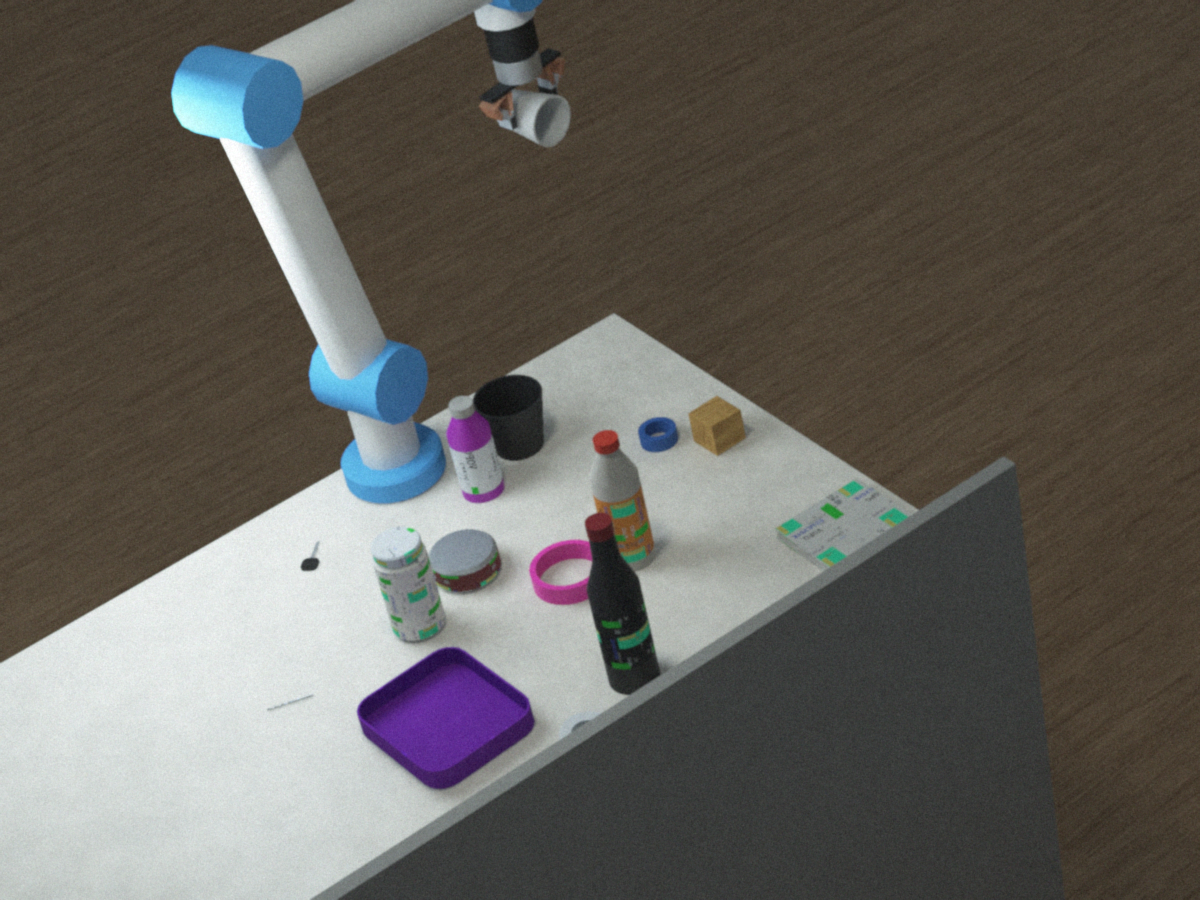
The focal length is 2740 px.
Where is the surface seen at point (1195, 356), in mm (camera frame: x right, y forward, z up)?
(1009, 4635, 158)

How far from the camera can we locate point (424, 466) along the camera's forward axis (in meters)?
3.43

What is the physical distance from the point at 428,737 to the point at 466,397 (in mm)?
475

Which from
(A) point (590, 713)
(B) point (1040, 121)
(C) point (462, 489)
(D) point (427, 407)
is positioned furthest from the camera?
(B) point (1040, 121)

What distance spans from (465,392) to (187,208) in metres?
1.00

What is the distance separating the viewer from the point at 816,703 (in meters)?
3.00

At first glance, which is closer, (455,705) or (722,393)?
(455,705)

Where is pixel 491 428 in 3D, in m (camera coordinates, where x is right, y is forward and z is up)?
(-0.136, 3.429, 0.027)

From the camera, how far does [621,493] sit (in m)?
3.18

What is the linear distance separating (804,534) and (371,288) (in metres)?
2.19

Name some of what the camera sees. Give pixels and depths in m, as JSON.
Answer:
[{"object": "tray", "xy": [445, 717], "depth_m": 3.103}]

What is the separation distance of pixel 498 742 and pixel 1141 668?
1.38 metres

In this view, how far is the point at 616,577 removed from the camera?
2.99 m

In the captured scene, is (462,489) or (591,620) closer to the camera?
(591,620)

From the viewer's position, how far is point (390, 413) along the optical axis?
336.2 cm

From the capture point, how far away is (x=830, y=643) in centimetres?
297.2

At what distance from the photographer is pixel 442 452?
3.46 metres

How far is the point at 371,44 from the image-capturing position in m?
3.19
